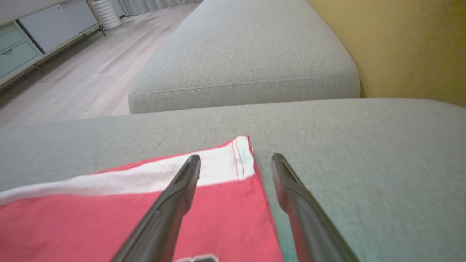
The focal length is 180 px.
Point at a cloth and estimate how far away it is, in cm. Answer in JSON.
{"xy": [70, 218], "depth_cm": 13.9}
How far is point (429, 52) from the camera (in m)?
0.260
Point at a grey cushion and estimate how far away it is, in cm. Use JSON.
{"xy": [253, 52], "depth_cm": 40.7}
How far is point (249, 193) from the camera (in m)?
0.150
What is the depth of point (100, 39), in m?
2.301
